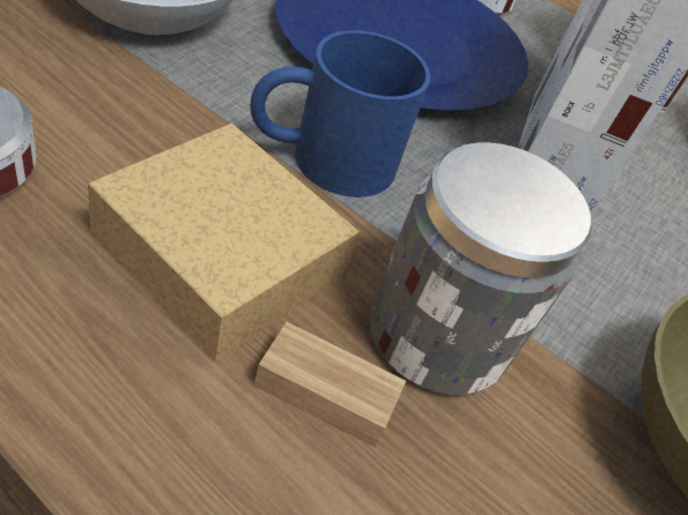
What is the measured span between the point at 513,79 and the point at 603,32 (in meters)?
0.200

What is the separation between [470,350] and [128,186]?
0.203 meters

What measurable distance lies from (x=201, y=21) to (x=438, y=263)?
31.6cm

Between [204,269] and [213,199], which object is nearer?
[204,269]

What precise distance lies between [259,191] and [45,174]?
0.453ft

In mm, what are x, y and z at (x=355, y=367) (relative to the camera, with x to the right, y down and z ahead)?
(6, 57, 362)

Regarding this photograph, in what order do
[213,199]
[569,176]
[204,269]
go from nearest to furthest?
[204,269]
[213,199]
[569,176]

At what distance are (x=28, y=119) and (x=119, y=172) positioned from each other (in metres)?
0.074

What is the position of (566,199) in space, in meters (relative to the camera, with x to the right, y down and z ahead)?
(0.107, -0.028, 0.337)

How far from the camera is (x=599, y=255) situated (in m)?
0.494

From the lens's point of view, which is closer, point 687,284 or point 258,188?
point 258,188

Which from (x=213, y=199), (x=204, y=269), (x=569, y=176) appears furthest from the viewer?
(x=569, y=176)

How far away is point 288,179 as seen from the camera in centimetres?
41.7

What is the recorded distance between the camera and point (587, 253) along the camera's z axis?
49.3 cm

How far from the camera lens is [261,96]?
0.444m

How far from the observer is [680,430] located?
1.085 ft

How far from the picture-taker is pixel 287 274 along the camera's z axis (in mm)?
368

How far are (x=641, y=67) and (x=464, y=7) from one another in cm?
30.1

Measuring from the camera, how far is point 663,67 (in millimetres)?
403

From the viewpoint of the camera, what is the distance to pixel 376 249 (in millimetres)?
451

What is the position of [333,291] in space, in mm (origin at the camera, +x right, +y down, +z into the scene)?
(-6, 20, 420)

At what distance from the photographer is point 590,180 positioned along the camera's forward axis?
46.8 cm
